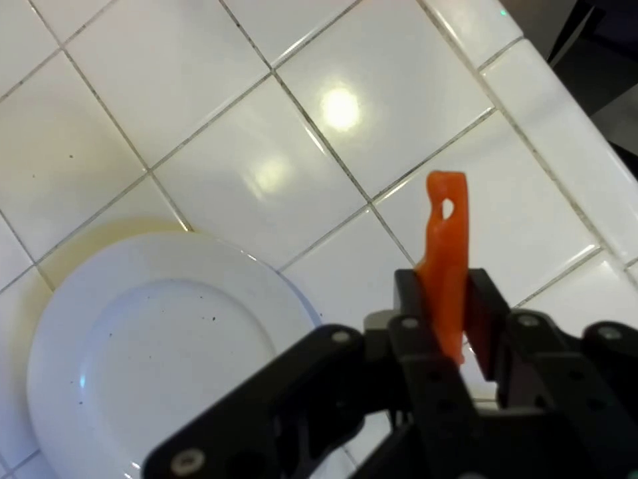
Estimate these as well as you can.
Estimate the camera's range to the spot at pixel (482, 363). Measure in metres. Reply in plain English.

The spot at pixel (482, 363) sits about 0.143 m away.

Check which of the spatula at (448, 233) and the spot at pixel (529, 218) is farther from the camera. Reply in plain English.

The spot at pixel (529, 218) is the farther one.

The spot at pixel (105, 364) and the spatula at (448, 233): distance in metres? Reply in plain English.

Roughly 0.285 m.

If I'm looking through this camera, how far away is the spot at pixel (16, 340) in metres? Reply in plain English.

0.379 m.

What's the range from the camera to the spot at pixel (377, 183) in metres? Reply in plain English.

It's about 0.323 m away.

How far is it from the spot at pixel (16, 340) over to the spot at pixel (482, 363) in metres? Reply in plain English.

Around 0.362 m, point to point.

For the spot at pixel (6, 275) and the spot at pixel (289, 384), whose distance to the camera is larger? Reply in plain English.

That would be the spot at pixel (6, 275).

